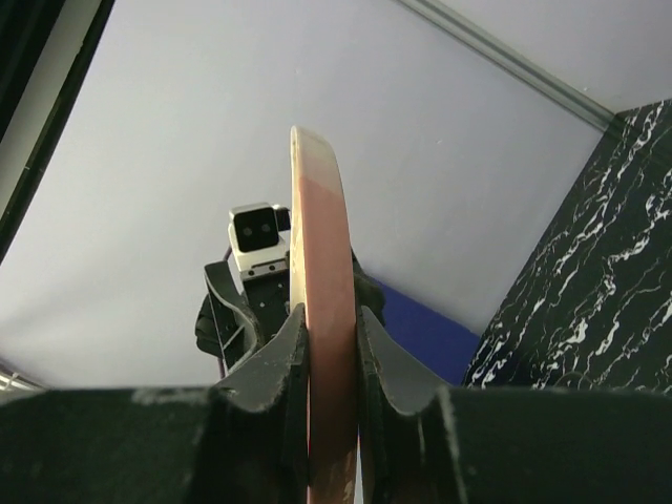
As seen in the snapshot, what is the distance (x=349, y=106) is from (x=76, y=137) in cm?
52.6

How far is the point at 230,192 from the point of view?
0.81 metres

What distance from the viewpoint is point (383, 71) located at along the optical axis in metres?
0.78

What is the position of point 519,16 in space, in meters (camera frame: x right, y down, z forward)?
(0.295, -0.396, 0.671)

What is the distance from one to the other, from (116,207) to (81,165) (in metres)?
0.10

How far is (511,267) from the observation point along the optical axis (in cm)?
85.0

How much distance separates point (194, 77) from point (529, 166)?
675 millimetres

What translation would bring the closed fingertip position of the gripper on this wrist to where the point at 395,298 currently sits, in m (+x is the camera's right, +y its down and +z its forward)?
(0.111, 0.065, 0.671)

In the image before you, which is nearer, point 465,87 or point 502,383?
point 502,383

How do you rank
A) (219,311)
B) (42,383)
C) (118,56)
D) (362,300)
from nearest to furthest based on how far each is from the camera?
(362,300)
(219,311)
(118,56)
(42,383)

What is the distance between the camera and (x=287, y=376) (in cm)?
8.2

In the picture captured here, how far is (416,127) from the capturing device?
0.80 metres

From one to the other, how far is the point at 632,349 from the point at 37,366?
106.0 centimetres

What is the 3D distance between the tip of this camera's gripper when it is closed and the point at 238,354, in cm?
19.9

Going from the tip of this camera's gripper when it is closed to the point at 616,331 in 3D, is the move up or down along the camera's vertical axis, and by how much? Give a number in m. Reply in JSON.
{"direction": "down", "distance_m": 0.081}

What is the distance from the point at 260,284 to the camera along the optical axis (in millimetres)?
388

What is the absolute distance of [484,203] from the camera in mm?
829

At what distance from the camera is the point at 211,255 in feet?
2.70

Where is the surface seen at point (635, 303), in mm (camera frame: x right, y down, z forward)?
(391, 63, 538)

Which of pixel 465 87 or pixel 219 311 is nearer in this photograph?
pixel 219 311

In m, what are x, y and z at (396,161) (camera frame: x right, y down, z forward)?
(0.111, -0.188, 0.810)

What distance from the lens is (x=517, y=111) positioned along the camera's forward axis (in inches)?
31.63

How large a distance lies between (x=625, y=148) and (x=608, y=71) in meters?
0.13

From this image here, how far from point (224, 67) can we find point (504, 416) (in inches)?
33.71

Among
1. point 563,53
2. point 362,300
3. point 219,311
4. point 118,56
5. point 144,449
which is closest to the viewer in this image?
point 144,449

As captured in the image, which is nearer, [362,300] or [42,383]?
[362,300]

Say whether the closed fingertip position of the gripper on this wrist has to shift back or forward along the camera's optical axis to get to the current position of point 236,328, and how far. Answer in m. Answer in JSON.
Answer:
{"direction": "forward", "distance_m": 0.179}
